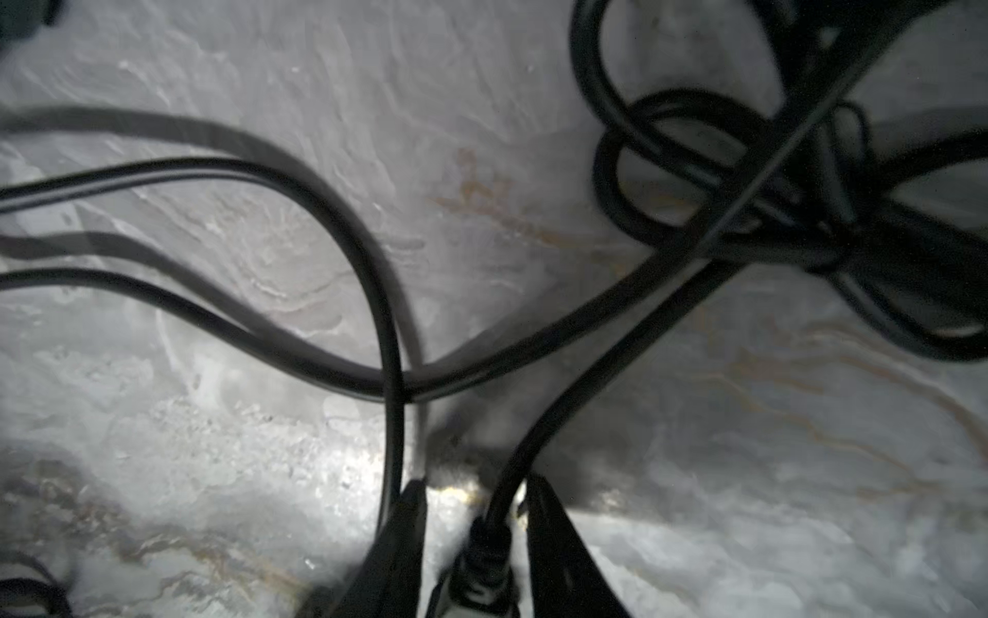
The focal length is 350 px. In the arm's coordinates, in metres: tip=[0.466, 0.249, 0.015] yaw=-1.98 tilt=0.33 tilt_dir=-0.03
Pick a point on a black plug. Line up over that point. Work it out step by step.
Black plug: pixel (484, 556)
Where the gripper would land: (480, 500)
Offset right in the picture ≈ 0.003 m
Offset up in the picture ≈ -0.006 m
Picture right, in the arm's axes = (cos(yaw), sin(yaw)) = (cos(-1.98), sin(-1.98)) = (-0.398, -0.917)
Picture up, in the arm's axes = (-sin(yaw), cos(yaw)) = (0.917, -0.398)
Move = offset right × picture right + offset up × picture up = 0.003 × (-0.398, -0.917) + (-0.006) × (0.917, -0.398) = (-0.007, 0.000) m
Goal = tip + move = (0.466, 0.249) + (-0.007, 0.000) = (0.459, 0.249) m
Distance to move = √((-0.007)² + 0.000²) = 0.007 m
Lined up before the move (within 0.02 m)? 0.007 < 0.02, so yes
